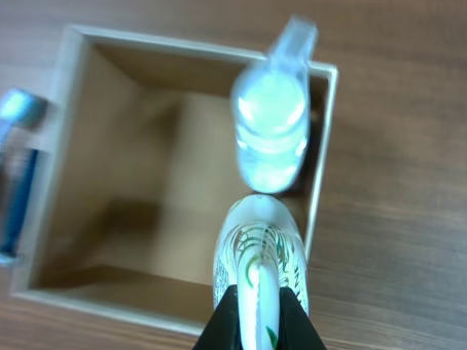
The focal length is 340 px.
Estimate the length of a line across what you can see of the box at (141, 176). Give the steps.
True span: about 19.1 cm
Opposite edges: (117, 318), (166, 38)
Span in pixels = sqrt((166 - 117)^2 + (318 - 38)^2) = 284 px
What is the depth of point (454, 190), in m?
0.311
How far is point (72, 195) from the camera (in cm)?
25.2
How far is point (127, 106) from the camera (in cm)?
31.0
